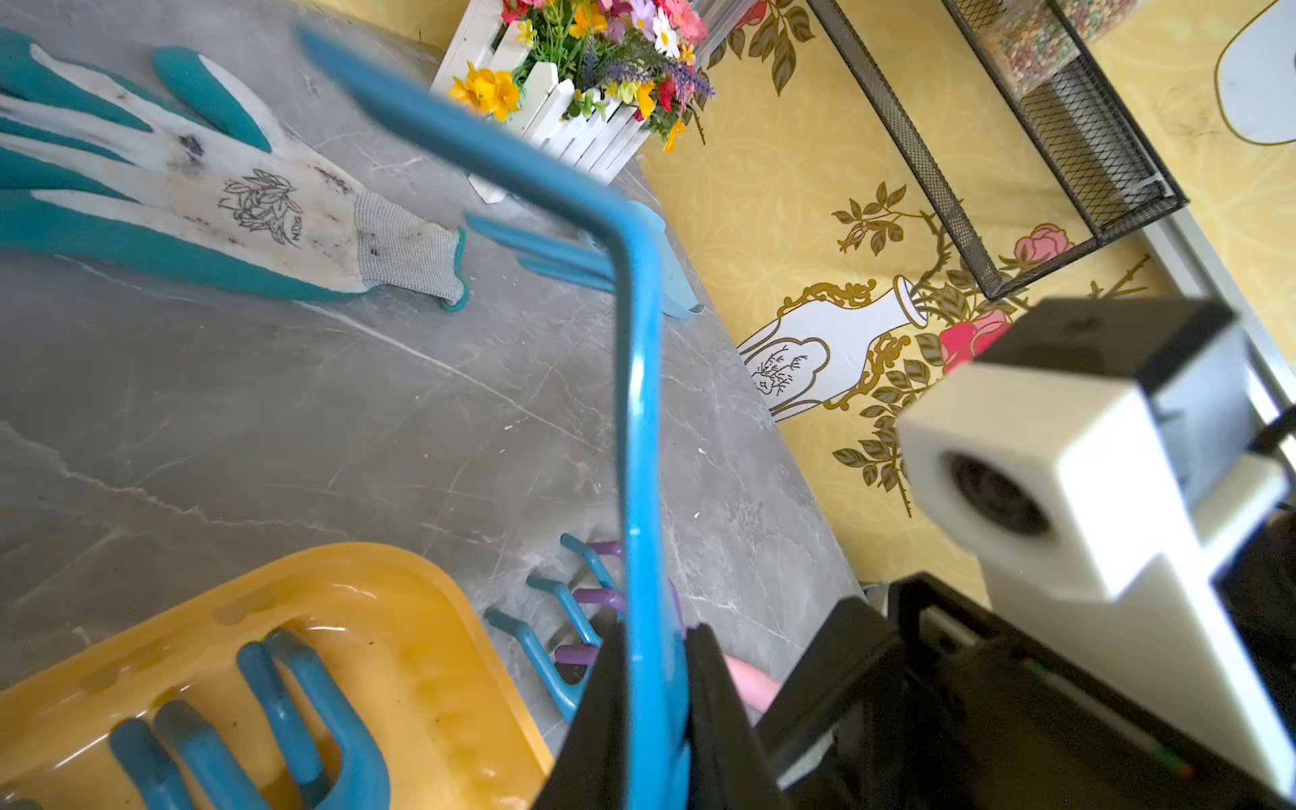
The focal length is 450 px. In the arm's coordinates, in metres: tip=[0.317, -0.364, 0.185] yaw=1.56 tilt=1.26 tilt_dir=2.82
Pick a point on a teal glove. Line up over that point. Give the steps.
Teal glove: at (227, 209)
Going straight down, the gripper lands at: (373, 714)
Gap right in the image ≈ -0.143 m
Gap up in the image ≈ 0.191 m
Image right, in the arm's axes = (cos(yaw), sin(yaw)) = (cos(1.56), sin(1.56)) = (0.011, 1.000)
Image up, in the arm's axes = (-sin(yaw), cos(yaw)) = (-1.000, 0.011)
Move = gap right · image right + gap up · image up = -0.143 · (0.011, 1.000) + 0.191 · (-1.000, 0.011) = (-0.193, -0.141) m
New position = tip + move = (0.317, -0.364) + (-0.193, -0.141) = (0.124, -0.505) m
Distance to move = √((-0.193)² + (-0.141)²) = 0.239 m
Lined up to begin with (within 0.02 m)? 0.239 ≥ 0.02, so no
